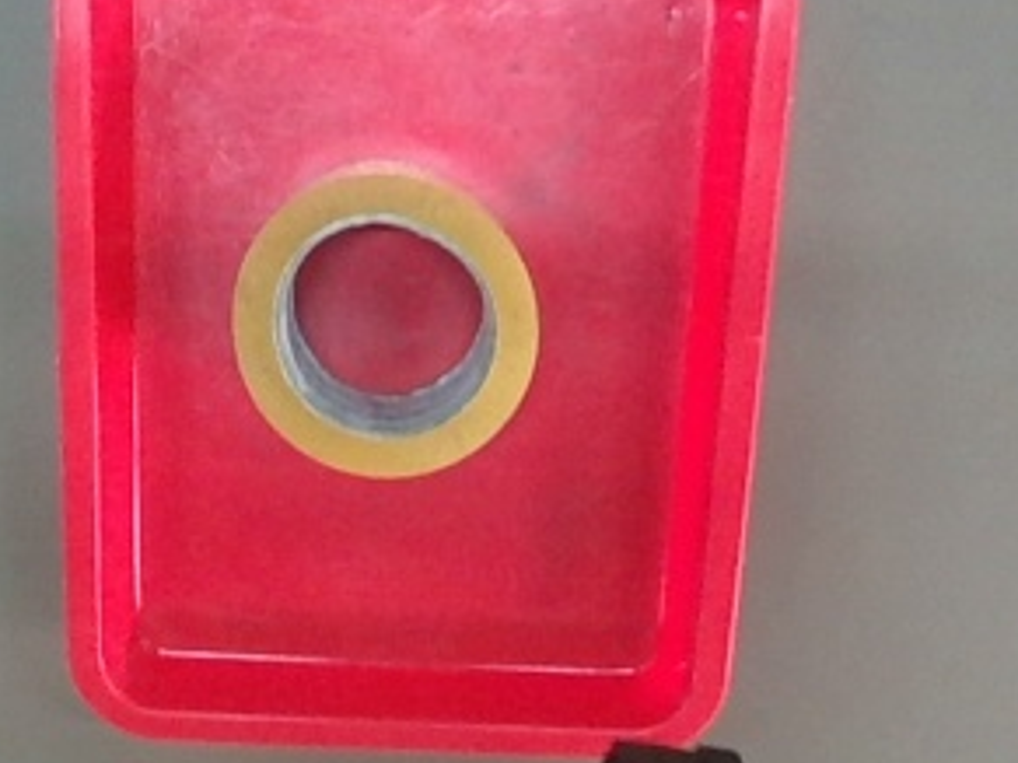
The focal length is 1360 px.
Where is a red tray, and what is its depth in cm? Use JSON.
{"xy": [421, 162], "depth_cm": 52.1}
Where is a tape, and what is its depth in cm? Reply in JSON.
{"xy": [390, 435], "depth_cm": 49.8}
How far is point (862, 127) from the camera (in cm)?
51.4
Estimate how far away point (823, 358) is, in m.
0.536
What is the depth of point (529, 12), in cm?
50.6
